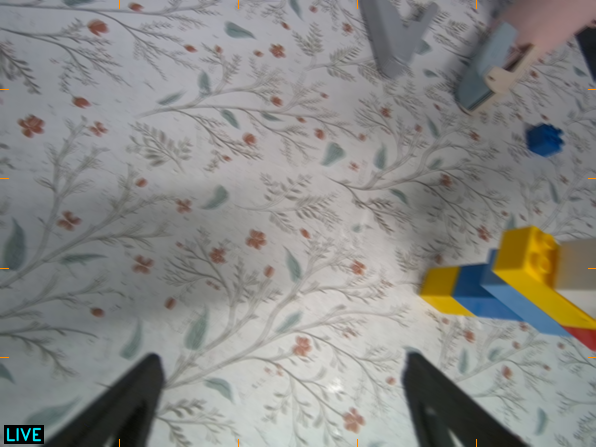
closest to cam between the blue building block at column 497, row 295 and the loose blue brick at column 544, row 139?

The blue building block.

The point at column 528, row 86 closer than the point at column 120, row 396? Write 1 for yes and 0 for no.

0

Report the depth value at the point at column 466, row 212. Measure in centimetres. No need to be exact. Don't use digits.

Thirty-two centimetres.

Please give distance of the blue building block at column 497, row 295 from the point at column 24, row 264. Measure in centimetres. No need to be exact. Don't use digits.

Thirty-five centimetres.

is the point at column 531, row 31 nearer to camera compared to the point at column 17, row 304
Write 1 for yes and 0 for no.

0

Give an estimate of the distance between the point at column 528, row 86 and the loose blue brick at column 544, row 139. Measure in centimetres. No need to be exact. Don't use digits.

Eleven centimetres.

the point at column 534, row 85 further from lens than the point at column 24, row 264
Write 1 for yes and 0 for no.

1

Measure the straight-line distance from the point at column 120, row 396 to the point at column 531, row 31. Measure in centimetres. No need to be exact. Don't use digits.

Fifty-eight centimetres.

